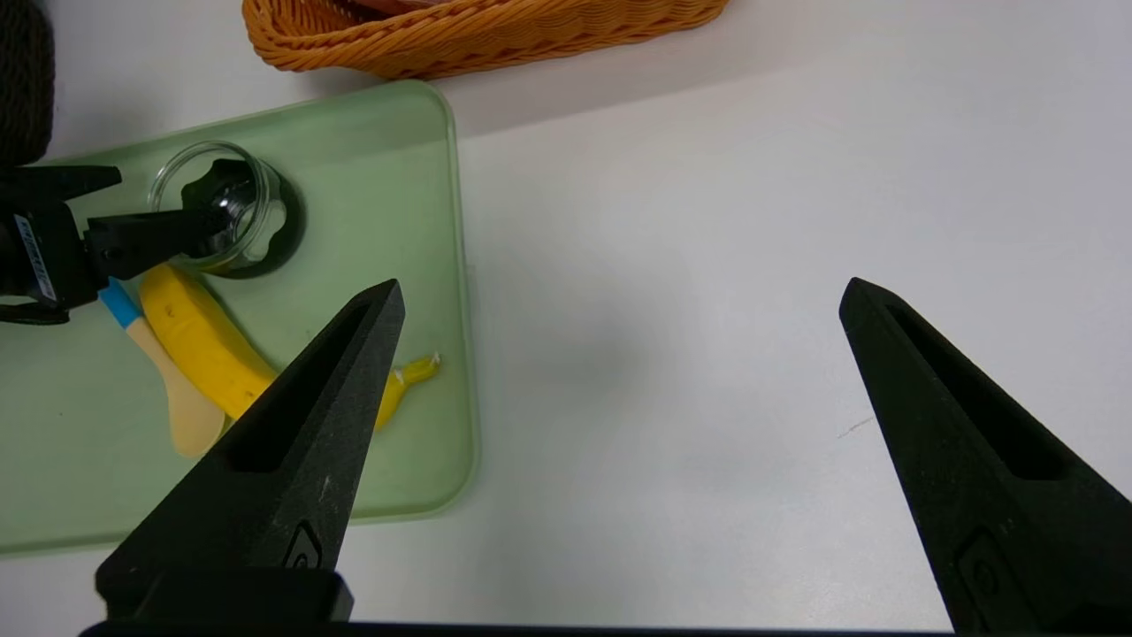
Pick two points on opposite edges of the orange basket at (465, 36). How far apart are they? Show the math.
True size: about 22.2 cm
Edge pixels: (250, 39), (646, 39)
Size in the image = 646 - 250 = 396 px
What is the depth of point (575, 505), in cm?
31.0
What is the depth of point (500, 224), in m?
0.350
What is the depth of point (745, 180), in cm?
32.9
